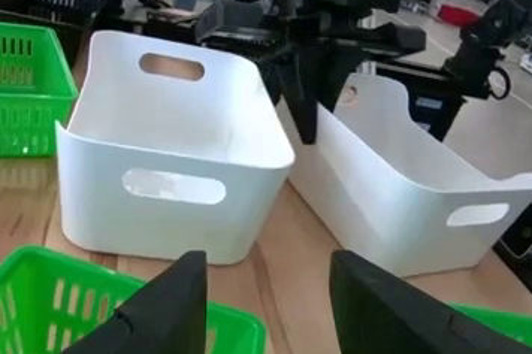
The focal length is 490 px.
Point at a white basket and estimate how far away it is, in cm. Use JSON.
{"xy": [159, 159], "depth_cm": 26.0}
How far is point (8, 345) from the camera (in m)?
0.206
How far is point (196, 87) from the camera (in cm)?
42.7
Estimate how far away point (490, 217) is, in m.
0.346
